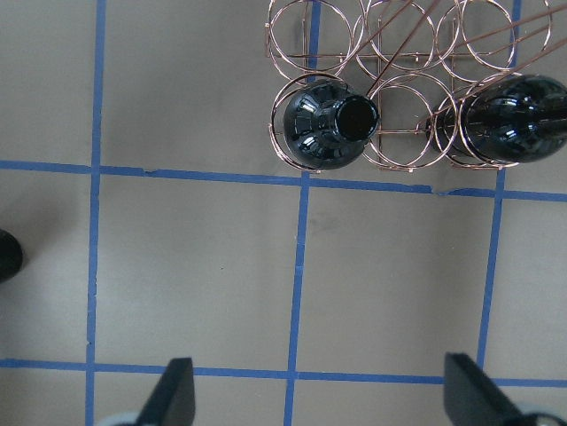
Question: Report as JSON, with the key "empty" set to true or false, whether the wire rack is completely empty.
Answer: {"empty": false}

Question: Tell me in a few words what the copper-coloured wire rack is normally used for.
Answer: Holding or storing items

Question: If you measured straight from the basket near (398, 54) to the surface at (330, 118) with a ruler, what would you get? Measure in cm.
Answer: about 27.7 centimeters

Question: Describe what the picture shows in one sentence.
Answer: A copper-coloured wire rack with shiny dark objects in and beside it stands on a grey surface marked with a grid of blue lines, with dark gripper fingers at the bottom edge.

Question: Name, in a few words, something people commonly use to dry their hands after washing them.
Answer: A towel

